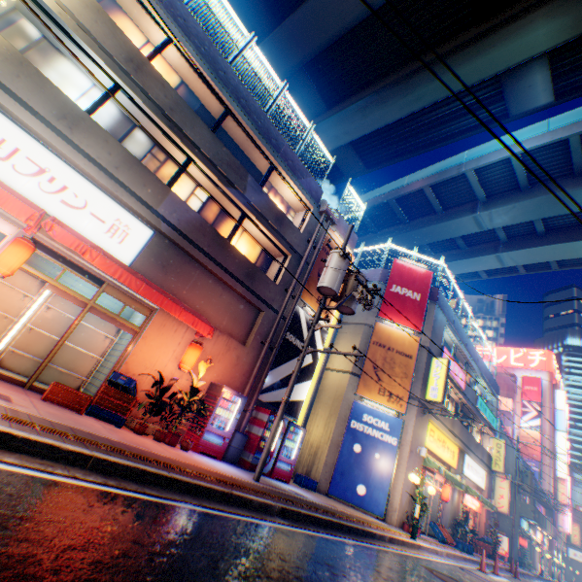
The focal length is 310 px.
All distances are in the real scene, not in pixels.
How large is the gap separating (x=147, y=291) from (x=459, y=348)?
21024 millimetres

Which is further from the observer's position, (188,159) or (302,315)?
(302,315)

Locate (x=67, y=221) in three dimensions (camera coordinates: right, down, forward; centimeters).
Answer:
(-602, -189, 839)

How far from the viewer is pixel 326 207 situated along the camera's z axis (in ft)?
50.5

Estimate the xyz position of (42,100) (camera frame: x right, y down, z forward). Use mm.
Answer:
(-6372, -4884, 7929)

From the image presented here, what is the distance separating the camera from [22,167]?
7780mm

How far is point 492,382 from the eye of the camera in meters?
27.0

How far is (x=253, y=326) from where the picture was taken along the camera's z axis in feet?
41.7

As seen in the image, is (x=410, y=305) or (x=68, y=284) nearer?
(x=68, y=284)

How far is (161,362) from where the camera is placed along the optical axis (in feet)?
32.0

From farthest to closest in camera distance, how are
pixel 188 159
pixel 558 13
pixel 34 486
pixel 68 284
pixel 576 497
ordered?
pixel 576 497 → pixel 558 13 → pixel 188 159 → pixel 68 284 → pixel 34 486

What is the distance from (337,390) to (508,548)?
100 feet

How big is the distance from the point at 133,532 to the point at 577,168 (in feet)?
98.7

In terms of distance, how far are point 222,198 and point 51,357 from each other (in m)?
7.72

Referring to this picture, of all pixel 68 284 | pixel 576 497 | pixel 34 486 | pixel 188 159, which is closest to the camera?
pixel 34 486

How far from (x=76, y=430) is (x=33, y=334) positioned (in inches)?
209

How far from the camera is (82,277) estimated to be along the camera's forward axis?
28.0 ft

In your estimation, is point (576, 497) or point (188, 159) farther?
point (576, 497)

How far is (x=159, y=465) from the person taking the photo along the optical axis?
5.60 meters

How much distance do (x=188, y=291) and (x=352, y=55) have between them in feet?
71.0

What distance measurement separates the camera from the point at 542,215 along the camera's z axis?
77.9 ft

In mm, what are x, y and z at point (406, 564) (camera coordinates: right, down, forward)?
(2886, 6806, 7859)

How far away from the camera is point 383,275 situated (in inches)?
772
